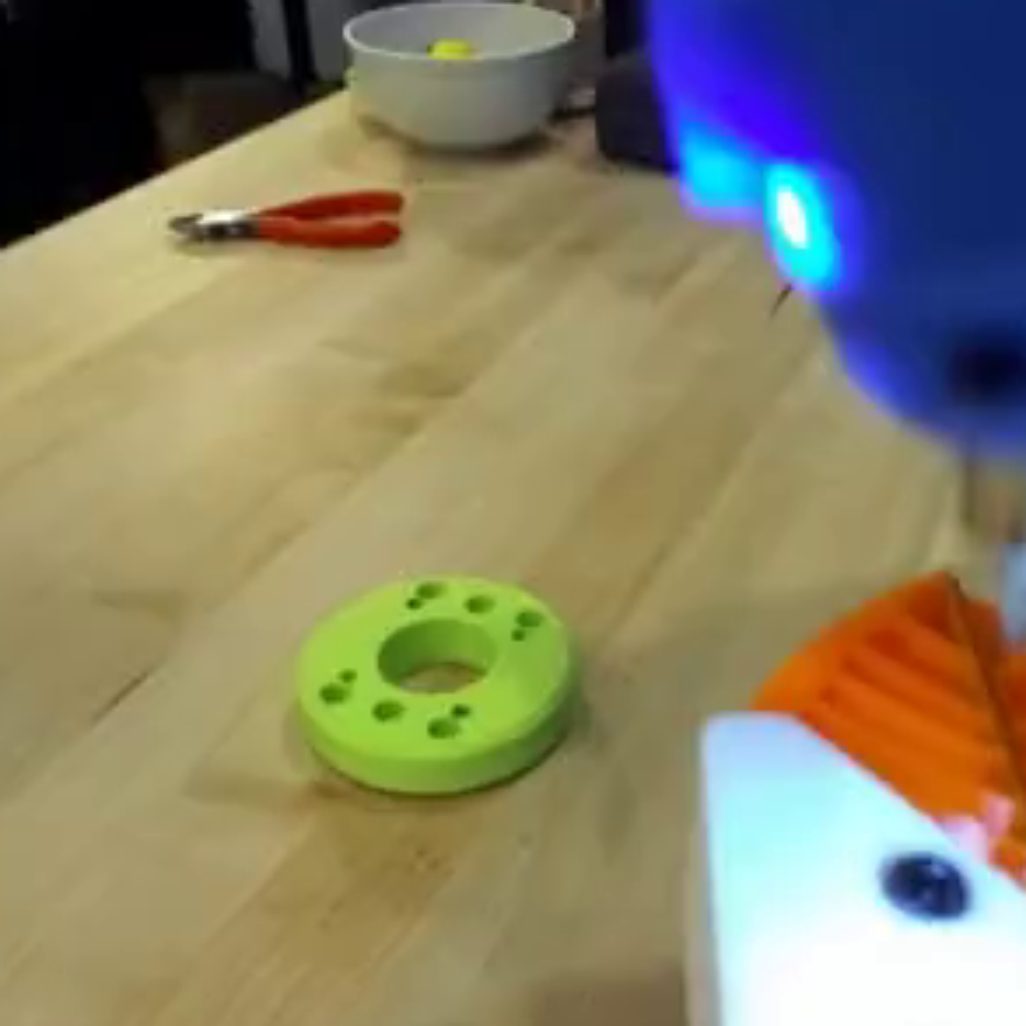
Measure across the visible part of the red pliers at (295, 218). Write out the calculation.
Real size: about 13.0 cm
Opposite edges: (173, 218), (400, 218)
Size in pixels = 400 - 173 = 227 px
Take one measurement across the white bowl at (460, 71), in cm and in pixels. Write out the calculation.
Real size: about 14.4 cm
Opposite edges: (348, 77), (572, 77)
Size in pixels = 572 - 348 = 224 px
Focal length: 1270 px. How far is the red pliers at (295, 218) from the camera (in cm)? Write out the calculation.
Depth = focal length * real size / size in pixels = 1270 * 13.0 / 227 = 72.7 cm
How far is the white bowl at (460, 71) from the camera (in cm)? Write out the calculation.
Depth = focal length * real size / size in pixels = 1270 * 14.4 / 224 = 81.6 cm
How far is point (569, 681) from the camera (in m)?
0.405
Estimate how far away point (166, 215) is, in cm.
76.3
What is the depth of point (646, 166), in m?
0.836
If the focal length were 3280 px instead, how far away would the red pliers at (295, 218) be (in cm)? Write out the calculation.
Depth = focal length * real size / size in pixels = 3280 * 13.0 / 227 = 187.8 cm
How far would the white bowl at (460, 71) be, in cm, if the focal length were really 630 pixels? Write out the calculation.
Depth = focal length * real size / size in pixels = 630 * 14.4 / 224 = 40.5 cm
